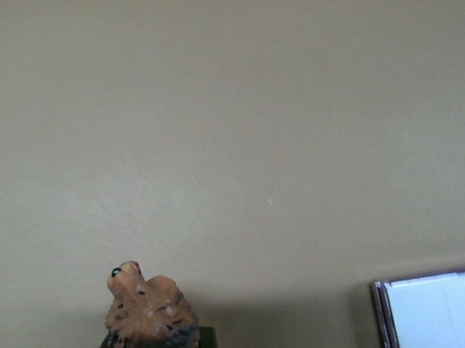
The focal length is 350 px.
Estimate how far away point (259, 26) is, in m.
0.215
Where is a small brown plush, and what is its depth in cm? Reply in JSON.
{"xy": [151, 323], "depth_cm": 12.7}
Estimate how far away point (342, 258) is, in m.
0.198
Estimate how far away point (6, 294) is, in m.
0.198
